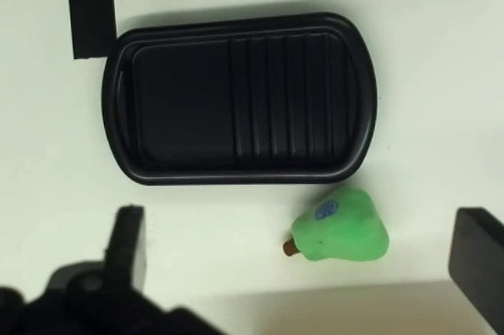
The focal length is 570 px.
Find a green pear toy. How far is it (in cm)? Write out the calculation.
Position in the image: (340, 231)
Endpoints: (293, 223), (383, 224)
Size in pixels = sqrt((383 - 293)^2 + (224 - 223)^2) = 90 px
Actual size: about 8.0 cm
Depth = focal length * actual size / size in pixels = 570 * 8.0 / 90 = 50.7 cm
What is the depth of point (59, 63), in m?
0.59
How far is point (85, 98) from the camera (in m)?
0.59
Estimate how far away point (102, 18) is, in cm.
57.5
